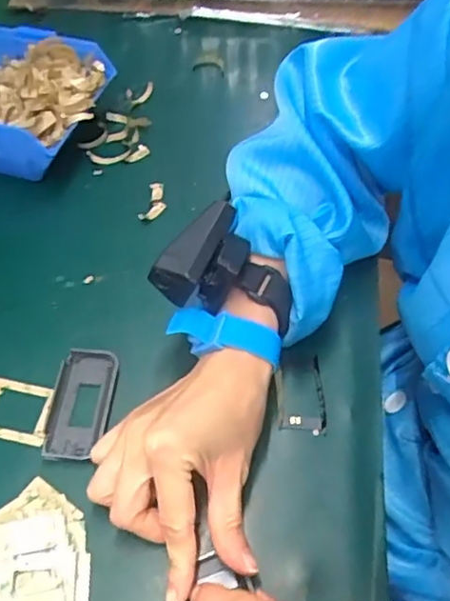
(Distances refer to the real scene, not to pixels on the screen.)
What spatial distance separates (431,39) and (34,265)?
1.041 feet

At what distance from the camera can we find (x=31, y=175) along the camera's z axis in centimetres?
52.0

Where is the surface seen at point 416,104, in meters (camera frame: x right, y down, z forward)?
(0.112, -0.115, 0.362)

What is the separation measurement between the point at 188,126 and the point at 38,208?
162mm

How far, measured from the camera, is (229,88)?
23.88 inches

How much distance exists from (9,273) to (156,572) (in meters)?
0.25

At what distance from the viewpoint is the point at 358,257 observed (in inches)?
17.57

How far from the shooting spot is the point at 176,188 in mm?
516

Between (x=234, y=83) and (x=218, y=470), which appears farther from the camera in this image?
(x=234, y=83)

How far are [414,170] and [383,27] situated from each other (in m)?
0.36

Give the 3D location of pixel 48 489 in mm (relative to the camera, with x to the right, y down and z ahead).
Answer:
(-107, 114, 372)

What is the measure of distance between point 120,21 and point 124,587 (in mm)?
575

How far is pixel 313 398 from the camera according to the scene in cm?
40.3

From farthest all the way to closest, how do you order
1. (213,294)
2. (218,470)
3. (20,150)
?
(20,150), (213,294), (218,470)

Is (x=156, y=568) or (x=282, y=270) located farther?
(x=282, y=270)

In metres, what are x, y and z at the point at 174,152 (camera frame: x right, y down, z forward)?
(-0.045, -0.132, 0.546)

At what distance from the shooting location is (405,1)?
646 millimetres

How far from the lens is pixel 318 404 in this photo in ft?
1.31

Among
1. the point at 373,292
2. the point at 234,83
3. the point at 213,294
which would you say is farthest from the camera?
the point at 234,83

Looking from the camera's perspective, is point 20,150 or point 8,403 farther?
point 20,150

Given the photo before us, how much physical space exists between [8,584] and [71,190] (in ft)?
1.01

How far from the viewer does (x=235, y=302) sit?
38.6 cm

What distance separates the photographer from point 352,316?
1.429 ft
